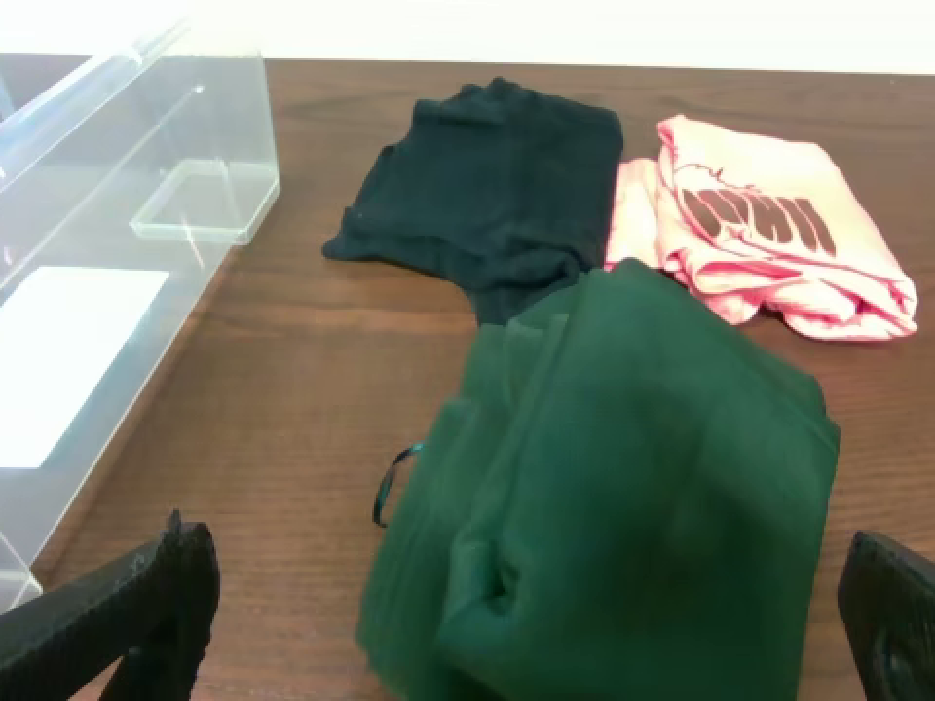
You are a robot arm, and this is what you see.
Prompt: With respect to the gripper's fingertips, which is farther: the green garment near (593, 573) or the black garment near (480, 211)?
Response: black garment

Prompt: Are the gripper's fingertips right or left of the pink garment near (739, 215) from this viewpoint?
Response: left

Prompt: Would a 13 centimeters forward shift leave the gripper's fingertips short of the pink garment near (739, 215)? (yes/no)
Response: yes

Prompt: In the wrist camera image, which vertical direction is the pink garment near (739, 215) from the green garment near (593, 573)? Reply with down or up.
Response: up

